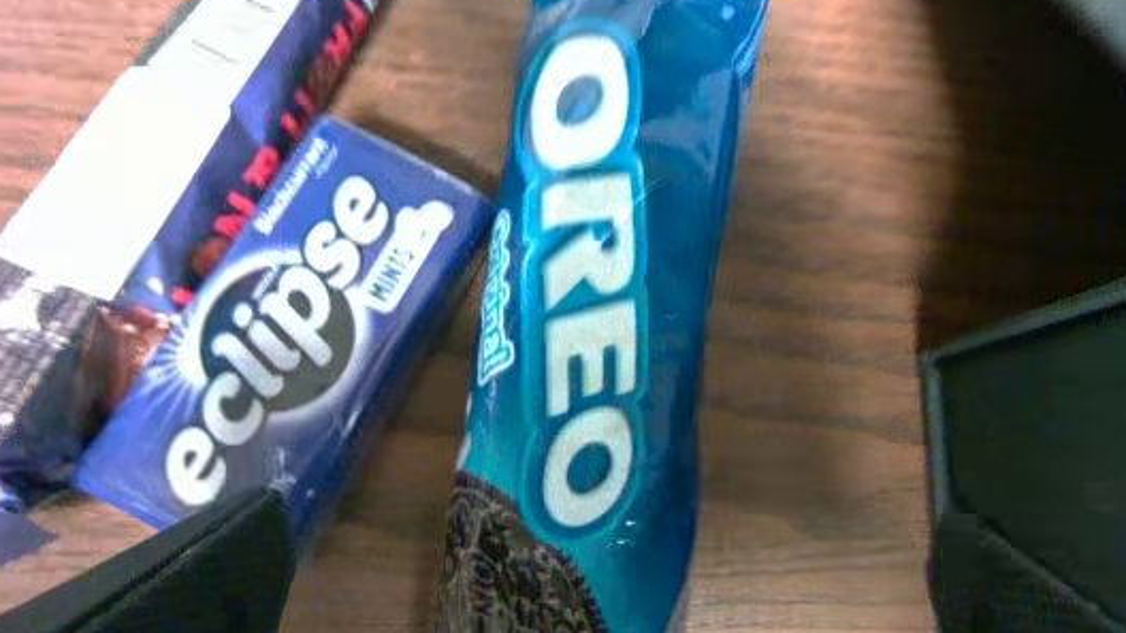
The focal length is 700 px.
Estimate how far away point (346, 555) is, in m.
0.132
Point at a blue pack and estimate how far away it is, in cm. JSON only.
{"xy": [570, 536], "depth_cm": 9.7}
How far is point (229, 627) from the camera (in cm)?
8.3
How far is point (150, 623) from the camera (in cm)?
6.8
